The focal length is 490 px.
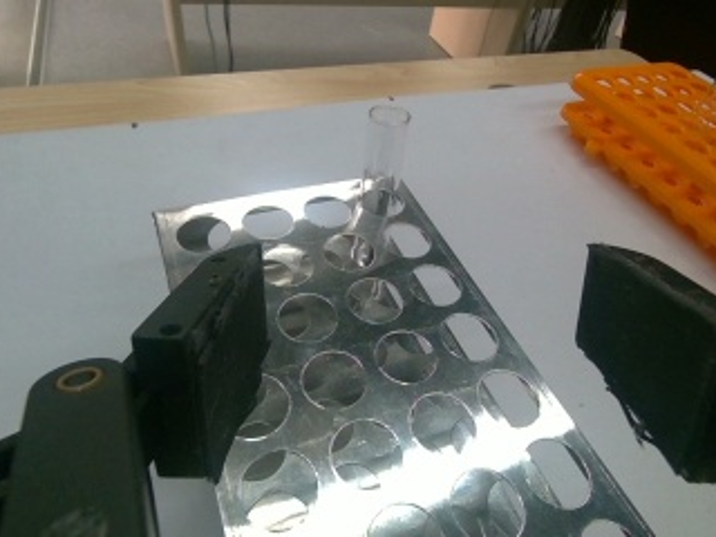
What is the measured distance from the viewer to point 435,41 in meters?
2.194

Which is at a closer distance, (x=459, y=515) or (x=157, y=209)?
(x=459, y=515)

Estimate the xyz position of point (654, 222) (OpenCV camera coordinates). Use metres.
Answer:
(0.210, -0.032, 0.335)

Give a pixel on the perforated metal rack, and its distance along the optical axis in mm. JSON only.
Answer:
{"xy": [437, 370], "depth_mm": 147}

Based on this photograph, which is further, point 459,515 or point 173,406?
point 459,515

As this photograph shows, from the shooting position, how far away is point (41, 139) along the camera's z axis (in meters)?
0.316

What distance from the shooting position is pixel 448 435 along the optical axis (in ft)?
0.439

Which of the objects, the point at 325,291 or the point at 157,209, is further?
the point at 157,209

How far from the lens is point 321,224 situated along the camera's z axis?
18.4 cm

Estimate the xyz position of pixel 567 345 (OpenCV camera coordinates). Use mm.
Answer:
(111, 41, 253)

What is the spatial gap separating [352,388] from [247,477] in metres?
0.037

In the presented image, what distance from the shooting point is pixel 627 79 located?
15.15 inches

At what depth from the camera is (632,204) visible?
0.346 metres

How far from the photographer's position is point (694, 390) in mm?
71

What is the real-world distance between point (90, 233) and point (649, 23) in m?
1.458

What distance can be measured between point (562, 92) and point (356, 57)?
169.0 cm

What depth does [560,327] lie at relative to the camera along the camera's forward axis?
261 millimetres

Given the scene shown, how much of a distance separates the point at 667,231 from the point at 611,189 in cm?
5.1
